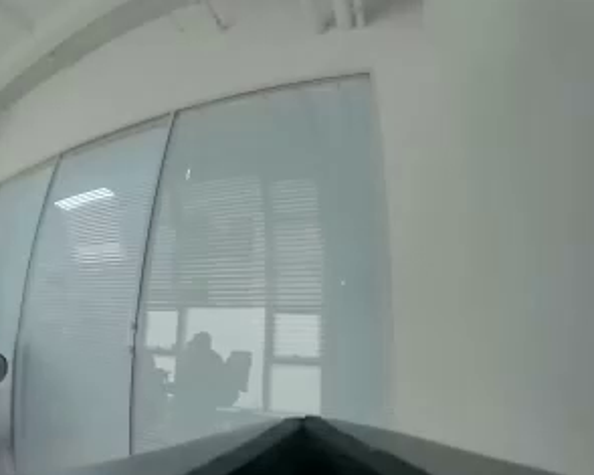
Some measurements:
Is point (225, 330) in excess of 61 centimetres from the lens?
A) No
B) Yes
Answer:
B)
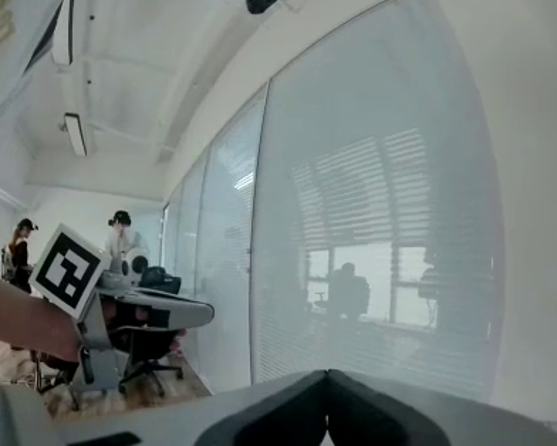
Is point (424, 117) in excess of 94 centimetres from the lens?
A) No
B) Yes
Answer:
A)
